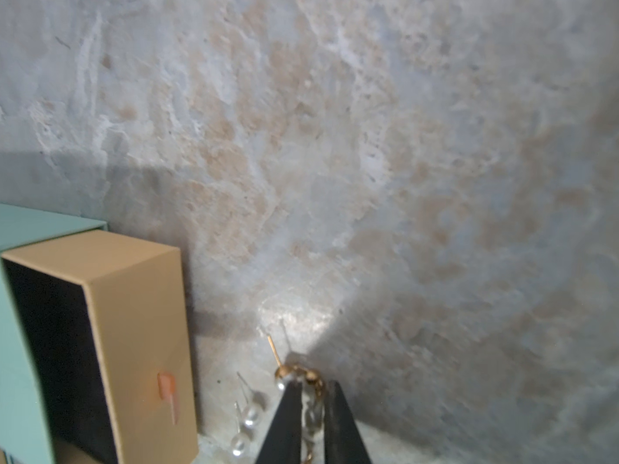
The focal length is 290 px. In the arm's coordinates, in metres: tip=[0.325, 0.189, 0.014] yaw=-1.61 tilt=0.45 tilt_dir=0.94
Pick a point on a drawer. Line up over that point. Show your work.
Drawer: at (98, 285)
Spot straight below the gripper: (322, 390)
Error right in the image ~ -0.052 m
Error up in the image ~ 0.040 m
Image right, in the arm's axes = (cos(yaw), sin(yaw)) = (cos(-1.61), sin(-1.61)) = (-0.039, -0.999)
Image up, in the arm's axes = (-sin(yaw), cos(yaw)) = (0.999, -0.039)
Move = error right * image right + error up * image up = -0.052 * (-0.039, -0.999) + 0.040 * (0.999, -0.039) = (0.042, 0.050) m
New position = tip + move = (0.325, 0.189) + (0.042, 0.050) = (0.367, 0.239) m
Distance to move = sqrt(0.042**2 + 0.050**2) = 0.065 m
Lined up before the move (within 0.02 m)? 0.065 >= 0.02, so no
